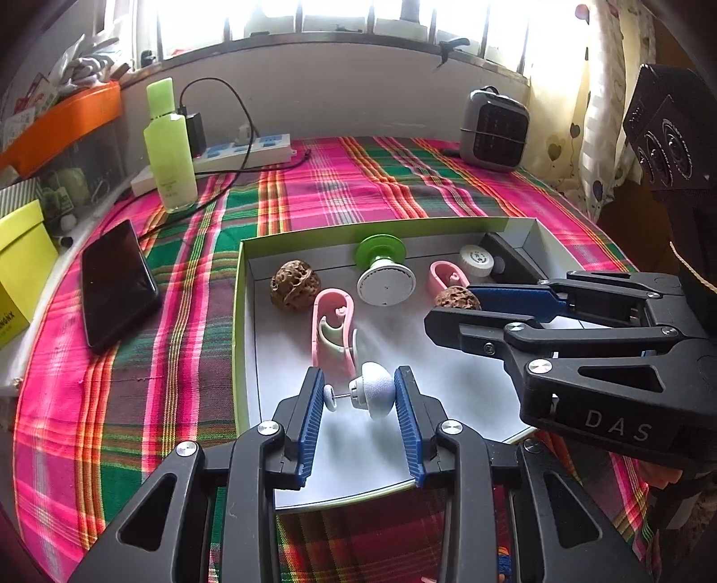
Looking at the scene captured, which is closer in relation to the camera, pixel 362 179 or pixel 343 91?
pixel 362 179

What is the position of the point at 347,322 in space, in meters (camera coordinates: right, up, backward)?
(-0.006, -0.009, -0.141)

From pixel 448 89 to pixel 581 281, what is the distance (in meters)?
0.59

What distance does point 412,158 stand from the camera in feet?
1.23

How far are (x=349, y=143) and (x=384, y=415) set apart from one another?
0.44 meters

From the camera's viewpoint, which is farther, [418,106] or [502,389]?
[418,106]

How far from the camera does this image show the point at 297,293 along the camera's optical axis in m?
0.15

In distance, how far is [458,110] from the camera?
492mm

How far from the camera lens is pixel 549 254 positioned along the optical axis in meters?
0.20

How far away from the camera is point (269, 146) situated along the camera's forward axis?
31.9 cm

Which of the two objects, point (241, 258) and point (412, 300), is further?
point (412, 300)

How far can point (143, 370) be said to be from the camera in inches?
5.15

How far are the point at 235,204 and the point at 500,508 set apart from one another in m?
0.33

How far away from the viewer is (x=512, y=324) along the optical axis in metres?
0.09

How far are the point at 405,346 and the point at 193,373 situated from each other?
0.405ft

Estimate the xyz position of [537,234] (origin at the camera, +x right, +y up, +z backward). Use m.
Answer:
(0.160, 0.063, -0.204)

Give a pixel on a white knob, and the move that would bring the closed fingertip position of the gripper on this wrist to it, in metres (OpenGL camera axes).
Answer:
[374, 390], offset (0.007, 0.001, 0.024)

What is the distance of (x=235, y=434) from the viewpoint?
0.12 metres
